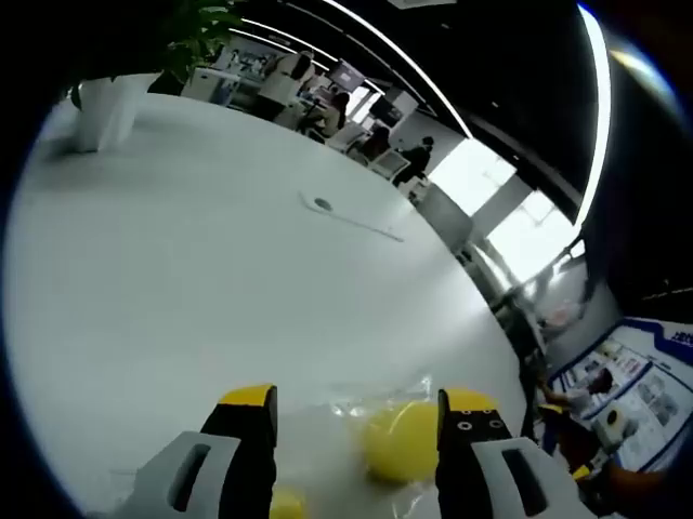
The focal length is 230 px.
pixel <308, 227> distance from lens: 32.9 centimeters
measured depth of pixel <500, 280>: 189.8 centimeters
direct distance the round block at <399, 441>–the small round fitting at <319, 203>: 39.5 centimeters
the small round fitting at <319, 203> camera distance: 41.1 centimeters
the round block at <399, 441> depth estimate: 14.1 centimeters
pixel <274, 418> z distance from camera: 9.1 centimeters
